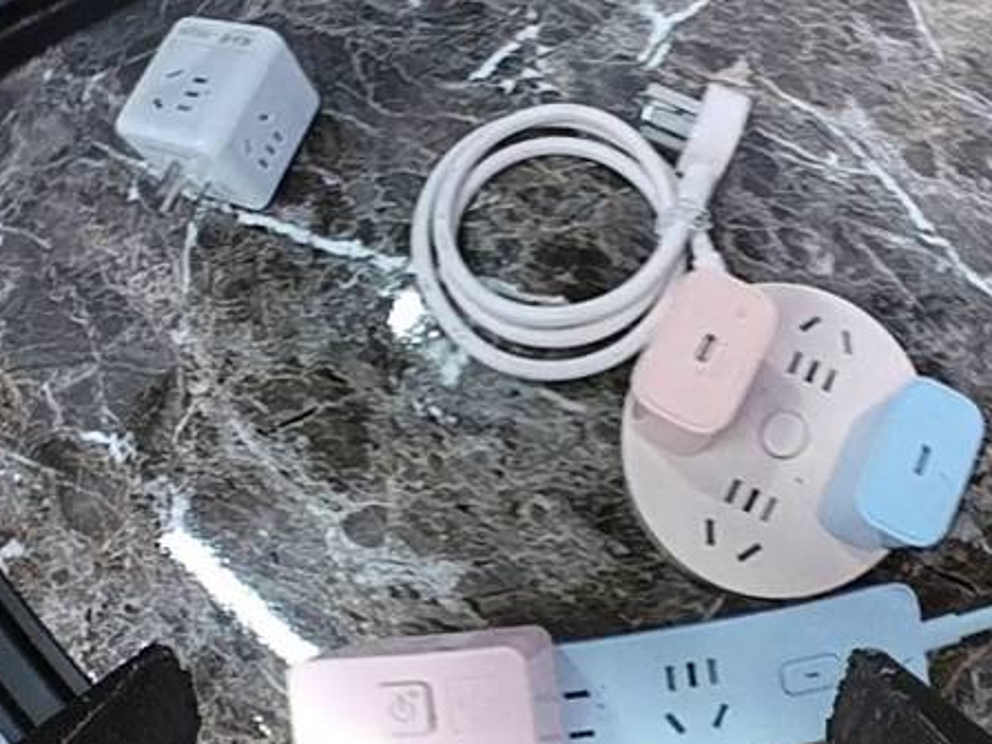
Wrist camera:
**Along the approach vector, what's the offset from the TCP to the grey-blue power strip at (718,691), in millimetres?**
72 millimetres

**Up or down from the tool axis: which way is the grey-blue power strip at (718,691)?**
down

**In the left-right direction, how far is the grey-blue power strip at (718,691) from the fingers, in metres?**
right 0.060 metres

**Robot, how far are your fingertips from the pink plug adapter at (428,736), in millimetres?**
78 millimetres

